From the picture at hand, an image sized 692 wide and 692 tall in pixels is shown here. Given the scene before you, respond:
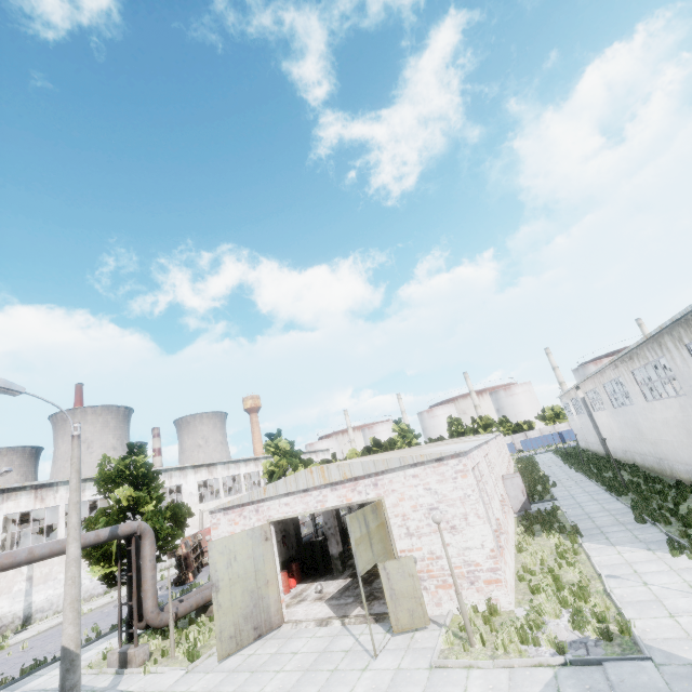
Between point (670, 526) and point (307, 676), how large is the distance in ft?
51.9

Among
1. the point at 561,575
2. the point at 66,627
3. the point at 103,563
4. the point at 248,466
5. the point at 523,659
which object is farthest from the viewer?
the point at 248,466

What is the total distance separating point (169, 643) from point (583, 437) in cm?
5089

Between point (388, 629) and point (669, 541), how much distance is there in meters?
11.1

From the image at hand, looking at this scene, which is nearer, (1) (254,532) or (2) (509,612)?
(2) (509,612)

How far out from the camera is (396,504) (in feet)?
43.8

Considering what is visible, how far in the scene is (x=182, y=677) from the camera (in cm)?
1208

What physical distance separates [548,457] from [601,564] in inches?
1738

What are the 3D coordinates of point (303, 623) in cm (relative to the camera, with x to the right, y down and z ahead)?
(-171, 1113, 1388)

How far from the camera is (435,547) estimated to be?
40.9ft

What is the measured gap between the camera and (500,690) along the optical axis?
7.84 m

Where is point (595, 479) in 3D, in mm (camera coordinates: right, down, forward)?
(19190, 10282, 26641)

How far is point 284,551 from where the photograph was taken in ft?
66.8

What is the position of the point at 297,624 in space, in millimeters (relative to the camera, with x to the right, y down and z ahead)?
(-1938, 11215, 13938)

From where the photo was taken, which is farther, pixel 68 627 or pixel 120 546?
pixel 120 546

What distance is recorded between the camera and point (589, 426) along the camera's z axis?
40281mm

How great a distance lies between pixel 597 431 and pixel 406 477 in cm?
3601

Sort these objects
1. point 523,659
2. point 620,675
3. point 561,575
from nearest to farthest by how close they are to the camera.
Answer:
point 620,675, point 523,659, point 561,575

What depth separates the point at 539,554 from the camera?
14.9 meters

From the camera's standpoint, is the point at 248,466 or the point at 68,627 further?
the point at 248,466

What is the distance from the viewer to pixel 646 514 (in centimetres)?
1633

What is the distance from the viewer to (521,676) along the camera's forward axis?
26.6 feet

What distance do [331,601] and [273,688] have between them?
5673mm
